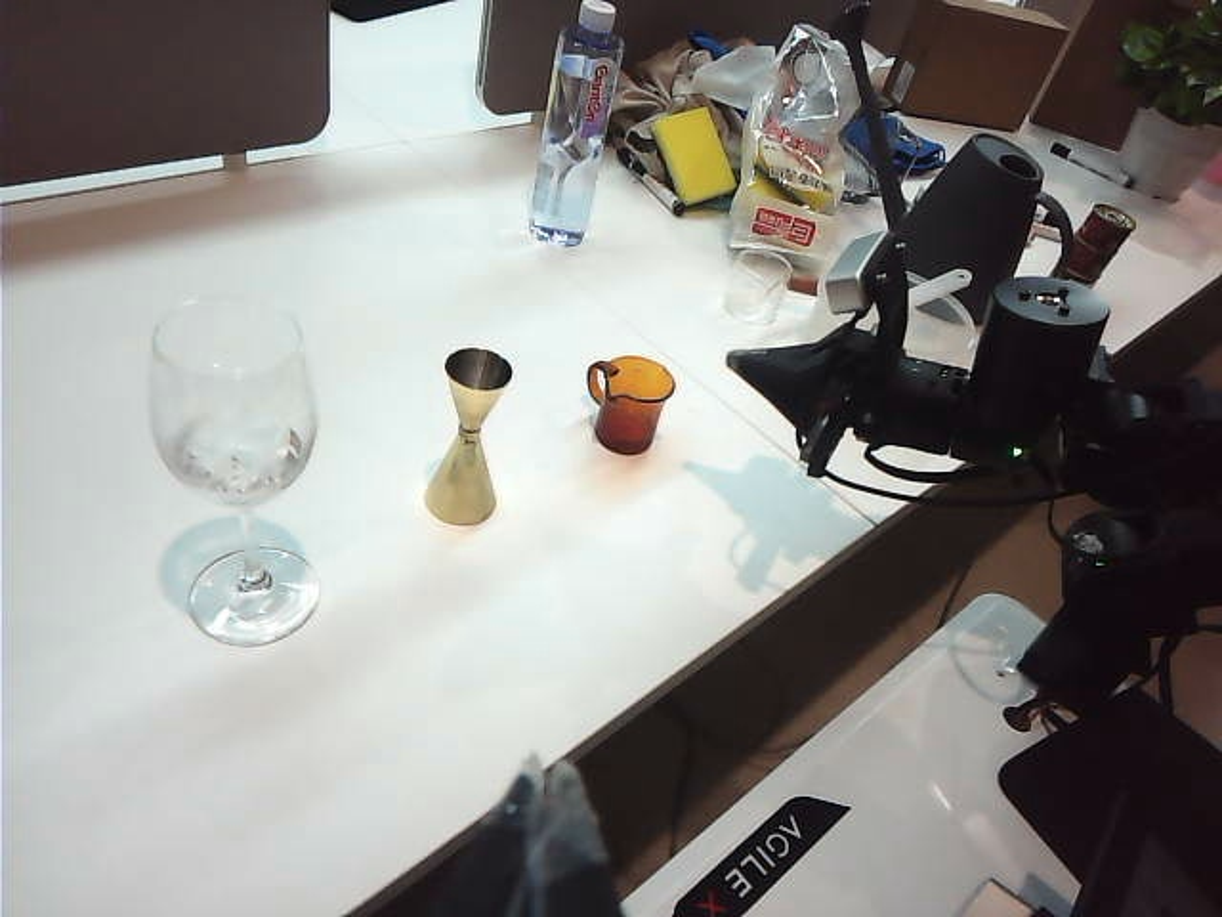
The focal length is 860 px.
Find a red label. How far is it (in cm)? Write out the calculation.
Position in the image: (795, 230)
Opposite edges: (755, 219), (814, 235)
Size in pixels = √((814 − 755)² + (235 − 219)²) = 61 px
Real size ≈ 6.8 cm
Depth = focal length × real size ÷ size in pixels = 860 × 6.8 ÷ 61 = 95.9 cm
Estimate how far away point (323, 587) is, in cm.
56.3
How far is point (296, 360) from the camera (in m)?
0.422
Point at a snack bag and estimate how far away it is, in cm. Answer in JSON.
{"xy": [791, 186], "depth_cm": 98.2}
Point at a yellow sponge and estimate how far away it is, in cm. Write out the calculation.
Position in the image: (690, 144)
Opposite edges: (677, 113), (710, 197)
Size in pixels = √((710 − 677)² + (197 − 113)²) = 90 px
Real size ≈ 10.4 cm
Depth = focal length × real size ÷ size in pixels = 860 × 10.4 ÷ 90 = 99.4 cm
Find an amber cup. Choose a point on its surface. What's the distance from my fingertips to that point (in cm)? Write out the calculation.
Where the fingertips would meet: at (542, 808), depth ≈ 9.5 cm
Amber cup: at (631, 386), depth ≈ 69.4 cm
Forward = object depth − fingertip depth = 69.4 − 9.5 = 59.9 cm
Right of the fingertips ≈ 1.2 cm
Down from the fingertips ≈ -9.7 cm
Straight-line distance = √(forward² + right² + down²) = √(59.9² + 1.2² + (-9.7)²) = 60.7 cm
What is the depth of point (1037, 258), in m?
1.177
